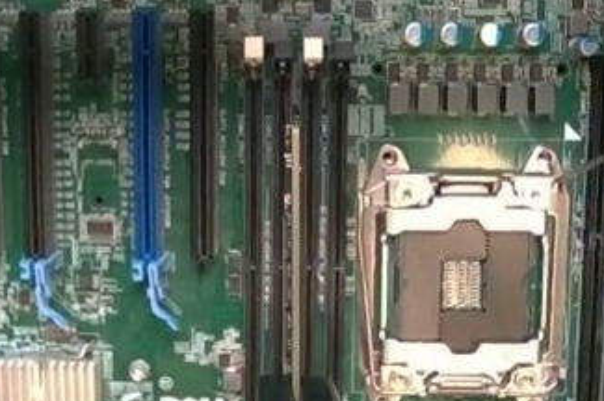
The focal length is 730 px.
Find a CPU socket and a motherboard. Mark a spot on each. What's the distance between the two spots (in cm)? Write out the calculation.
CPU socket: at (463, 249), depth: about 26.9 cm
Motherboard: at (179, 147), depth: about 27.1 cm
Difference across the image: about 11.1 cm
Depth difference = 27.1 - 26.9 = 0.2 cm
Distance = sqrt(difference across the image^2 + depth difference^2) = sqrt(11.1^2 + 0.2^2) = 11.1 cm
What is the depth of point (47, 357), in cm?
27.8
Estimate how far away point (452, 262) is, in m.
0.269
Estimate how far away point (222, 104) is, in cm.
26.9
